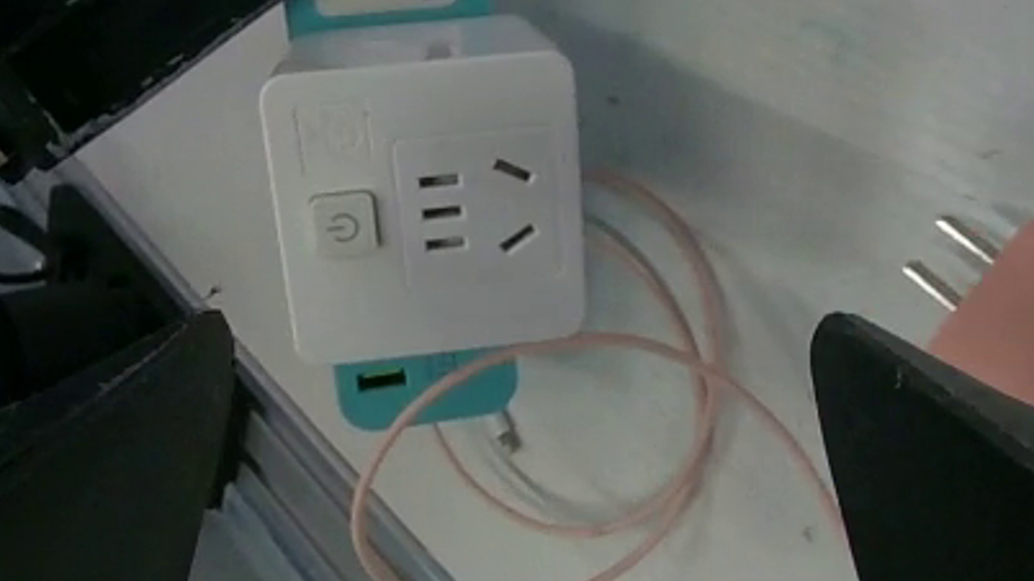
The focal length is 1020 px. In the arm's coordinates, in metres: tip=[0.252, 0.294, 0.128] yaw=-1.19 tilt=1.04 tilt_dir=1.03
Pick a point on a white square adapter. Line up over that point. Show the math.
White square adapter: pixel (420, 142)
Going straight down, the gripper lands at: (883, 255)
Gap right in the image ~ -0.042 m
Gap up in the image ~ 0.027 m
Image right, in the arm's axes = (cos(yaw), sin(yaw)) = (cos(-1.19), sin(-1.19)) = (0.372, -0.928)
Image up, in the arm's axes = (-sin(yaw), cos(yaw)) = (0.928, 0.372)
Move = gap right * image right + gap up * image up = -0.042 * (0.372, -0.928) + 0.027 * (0.928, 0.372) = (0.009, 0.049) m
New position = tip + move = (0.252, 0.294) + (0.009, 0.049) = (0.261, 0.343) m
Distance to move = sqrt(0.009**2 + 0.049**2) = 0.050 m
Lined up before moving (within 0.02 m)? 0.050 >= 0.02, so no
